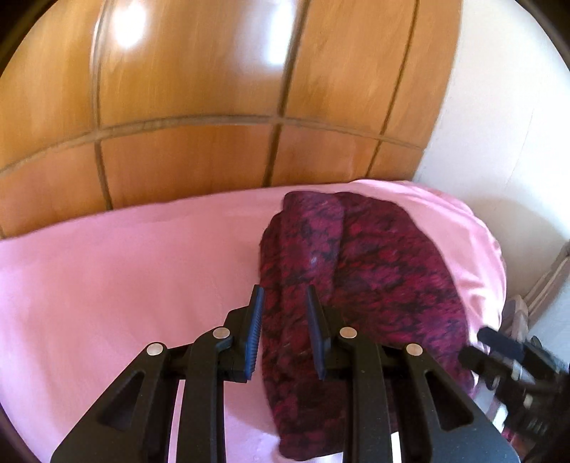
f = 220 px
Query: How far is the dark red patterned garment near <360, 285> from me, looking through this camera?
Result: 6.2 inches
Query: Measured from the camera, is the surface at <387, 110> farther than the pink sheet near <118, 285>?
Result: Yes
Query: For this image, determine the depth of the surface at <462, 221>.
Result: 20.5 inches
Query: Tell me the distance between the dark red patterned garment near <360, 285> and the pink sheet near <118, 285>.
Result: 11.1 inches
Query: Depth check: which is nearer the camera, the surface at <344, 229> or the surface at <234, 75>?
Result: The surface at <344, 229>
Query: the depth at the surface at <344, 69>?
Result: 16.0 inches
